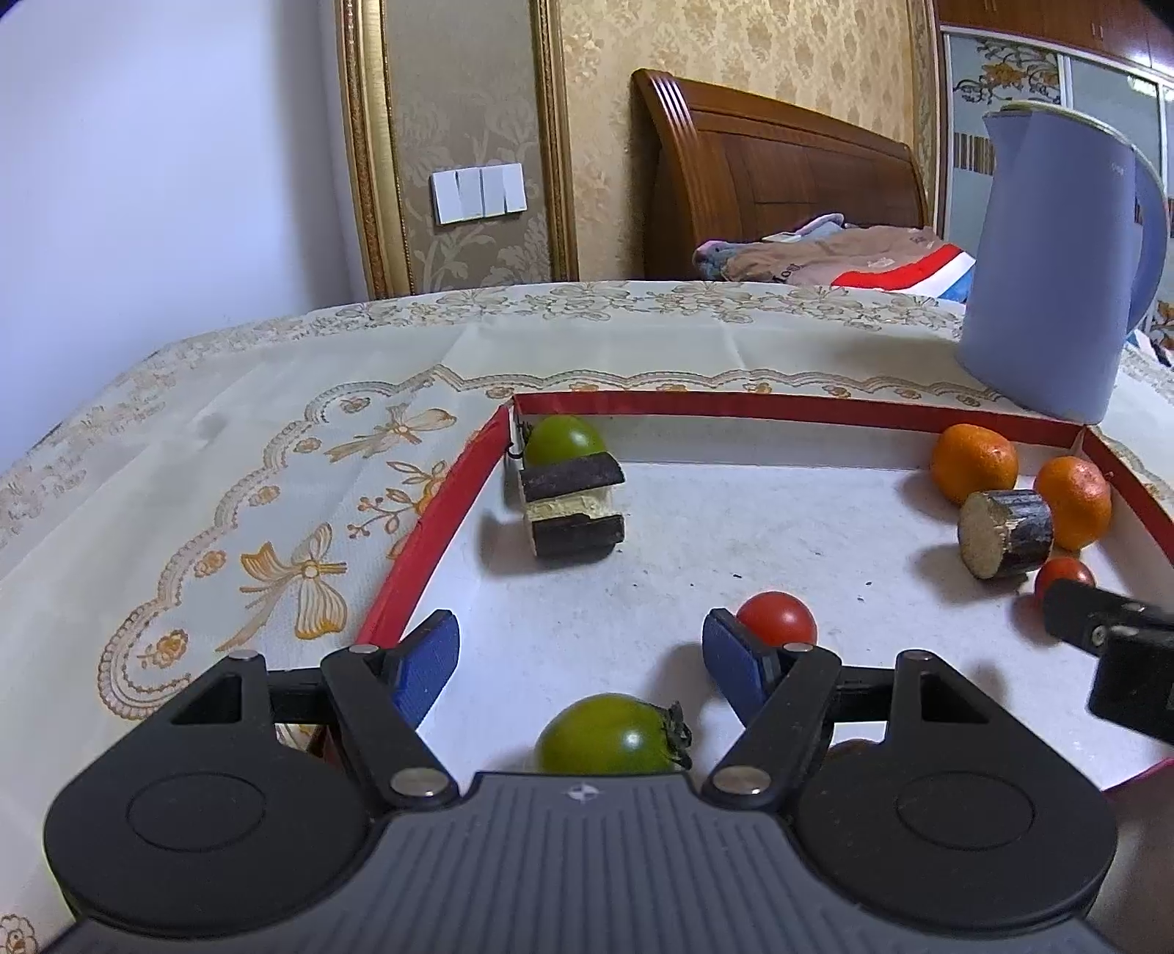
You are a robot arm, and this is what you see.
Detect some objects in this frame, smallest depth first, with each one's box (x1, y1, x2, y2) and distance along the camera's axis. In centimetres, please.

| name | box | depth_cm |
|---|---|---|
| green tomato | [535, 693, 691, 775] | 11.1 |
| red cherry tomato | [736, 591, 817, 647] | 13.3 |
| cut sugarcane piece | [958, 489, 1053, 580] | 15.6 |
| orange fruit | [930, 423, 1018, 506] | 19.8 |
| green tomato | [524, 415, 606, 466] | 22.0 |
| white tray with red rim | [359, 391, 1174, 788] | 22.1 |
| white wall switch | [431, 170, 463, 225] | 79.2 |
| white wall switch | [456, 167, 484, 220] | 80.1 |
| white wall switch | [481, 165, 506, 217] | 82.6 |
| white wall switch | [501, 163, 527, 213] | 86.8 |
| wooden bed headboard | [633, 69, 927, 279] | 110.3 |
| folded blanket | [694, 225, 974, 301] | 116.7 |

